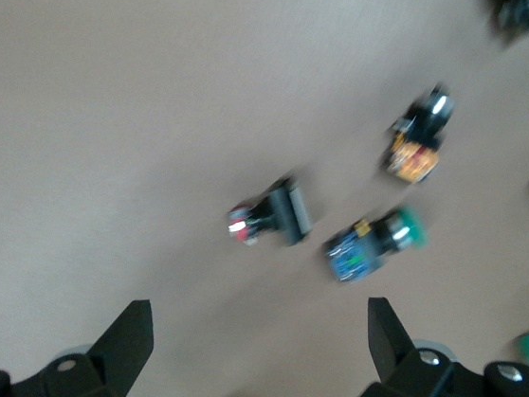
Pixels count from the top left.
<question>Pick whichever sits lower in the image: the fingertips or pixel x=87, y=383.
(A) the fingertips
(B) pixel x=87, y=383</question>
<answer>(B)</answer>
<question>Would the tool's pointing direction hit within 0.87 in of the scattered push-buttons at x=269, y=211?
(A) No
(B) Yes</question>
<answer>(B)</answer>
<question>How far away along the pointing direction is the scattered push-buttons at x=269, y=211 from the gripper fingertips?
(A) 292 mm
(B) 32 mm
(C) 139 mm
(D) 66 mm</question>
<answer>(C)</answer>
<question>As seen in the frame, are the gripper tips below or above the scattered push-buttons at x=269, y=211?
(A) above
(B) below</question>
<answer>(B)</answer>
